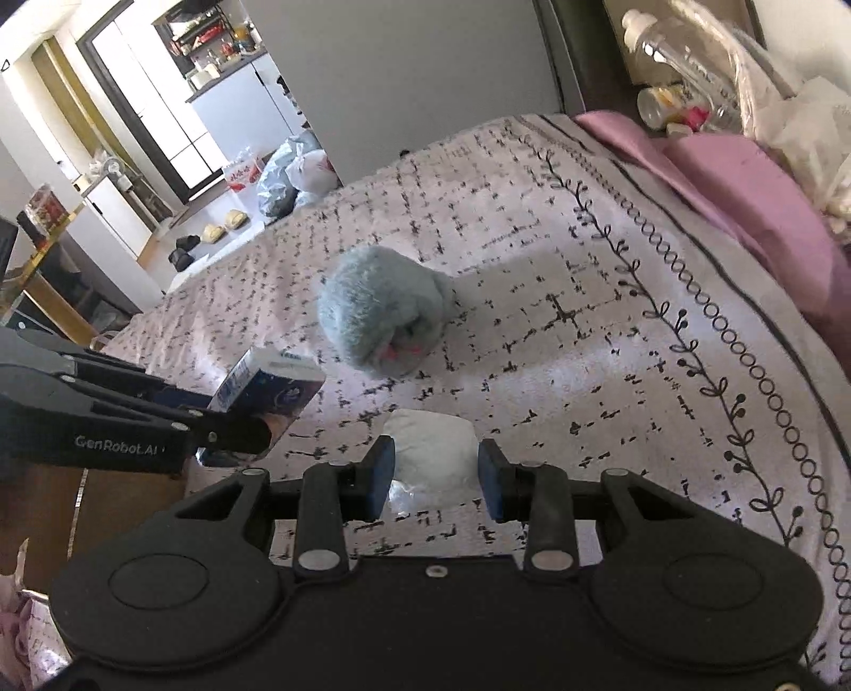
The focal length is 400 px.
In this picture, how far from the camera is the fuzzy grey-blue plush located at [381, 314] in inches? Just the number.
9.7

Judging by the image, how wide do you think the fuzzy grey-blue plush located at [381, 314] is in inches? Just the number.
3.6

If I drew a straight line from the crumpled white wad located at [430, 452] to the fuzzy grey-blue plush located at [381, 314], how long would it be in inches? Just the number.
5.0

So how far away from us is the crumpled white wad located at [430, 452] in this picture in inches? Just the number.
5.4

